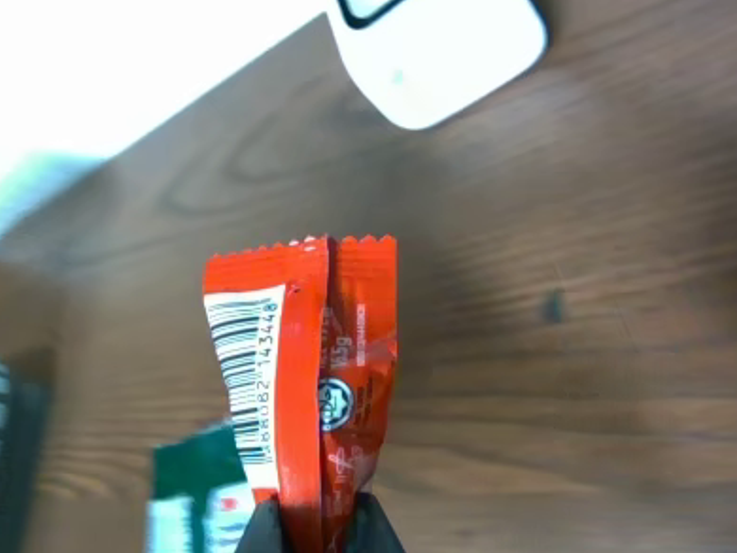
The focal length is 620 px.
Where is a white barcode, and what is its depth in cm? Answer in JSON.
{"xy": [242, 312], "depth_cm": 10.0}
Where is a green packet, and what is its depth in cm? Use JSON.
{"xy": [201, 506], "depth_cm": 37.1}
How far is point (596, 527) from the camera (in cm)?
22.9
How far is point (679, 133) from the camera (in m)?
0.251
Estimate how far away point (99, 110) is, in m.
0.586
